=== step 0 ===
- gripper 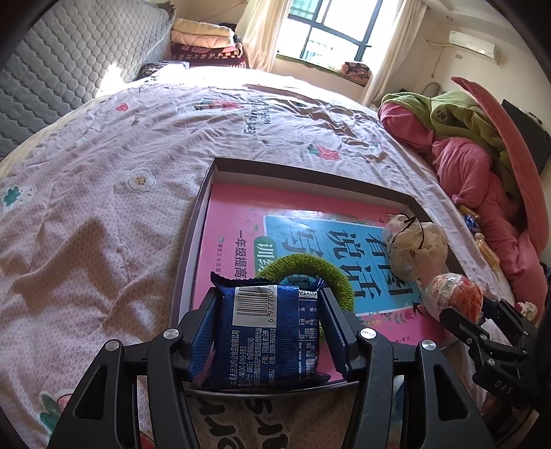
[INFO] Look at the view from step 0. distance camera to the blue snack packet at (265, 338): 0.092 m
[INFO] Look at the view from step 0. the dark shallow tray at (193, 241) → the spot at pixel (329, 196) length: 0.184 m
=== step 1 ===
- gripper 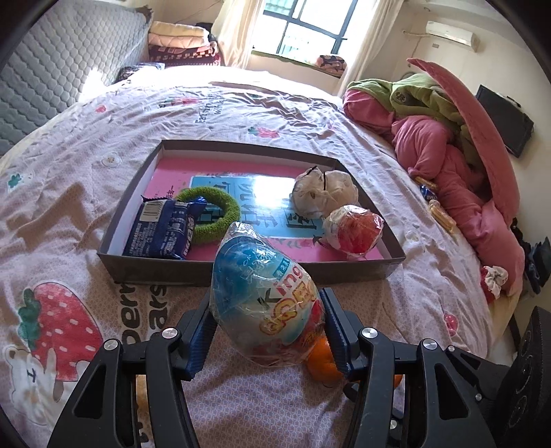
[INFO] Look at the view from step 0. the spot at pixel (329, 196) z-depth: 0.267 m
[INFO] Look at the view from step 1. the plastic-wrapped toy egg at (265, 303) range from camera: 0.080 m
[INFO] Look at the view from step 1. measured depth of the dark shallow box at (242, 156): 0.320 m
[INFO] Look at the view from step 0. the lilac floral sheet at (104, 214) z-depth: 0.144 m
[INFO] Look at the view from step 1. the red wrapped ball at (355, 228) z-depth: 0.187 m
